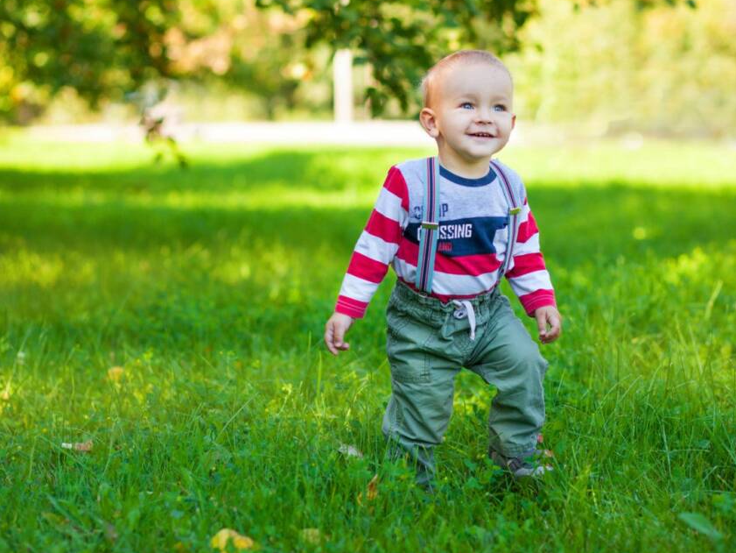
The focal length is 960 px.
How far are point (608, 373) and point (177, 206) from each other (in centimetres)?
863

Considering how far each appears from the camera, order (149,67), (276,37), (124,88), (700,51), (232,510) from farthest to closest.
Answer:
(276,37) > (700,51) > (124,88) > (149,67) > (232,510)

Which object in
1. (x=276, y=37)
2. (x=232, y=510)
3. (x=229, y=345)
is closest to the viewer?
(x=232, y=510)

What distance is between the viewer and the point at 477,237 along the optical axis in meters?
3.00

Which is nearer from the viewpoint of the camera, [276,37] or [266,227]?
[266,227]

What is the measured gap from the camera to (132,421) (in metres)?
3.52

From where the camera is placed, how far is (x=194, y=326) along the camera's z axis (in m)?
4.88

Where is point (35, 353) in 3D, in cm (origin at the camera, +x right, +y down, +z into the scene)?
(-152, 35, 439)

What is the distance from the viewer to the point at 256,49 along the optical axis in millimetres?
39107

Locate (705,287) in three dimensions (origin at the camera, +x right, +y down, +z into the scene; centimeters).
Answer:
(194, 6, 547)

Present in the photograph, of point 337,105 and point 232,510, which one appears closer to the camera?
point 232,510

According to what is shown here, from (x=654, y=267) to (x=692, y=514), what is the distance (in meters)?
3.82

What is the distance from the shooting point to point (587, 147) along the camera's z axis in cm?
2266

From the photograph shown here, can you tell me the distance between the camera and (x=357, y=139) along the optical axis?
3554 centimetres

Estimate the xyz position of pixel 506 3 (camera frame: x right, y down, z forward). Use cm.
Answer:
(104, -204, 716)

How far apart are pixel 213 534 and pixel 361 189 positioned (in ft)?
38.3

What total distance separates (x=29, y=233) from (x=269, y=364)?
5.82 m

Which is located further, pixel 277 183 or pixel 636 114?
pixel 636 114

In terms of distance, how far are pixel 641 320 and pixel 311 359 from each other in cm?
174

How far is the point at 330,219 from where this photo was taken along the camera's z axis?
10.1 metres

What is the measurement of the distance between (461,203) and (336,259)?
4467mm

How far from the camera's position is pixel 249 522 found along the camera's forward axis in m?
2.66

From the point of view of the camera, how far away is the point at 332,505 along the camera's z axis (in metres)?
2.75
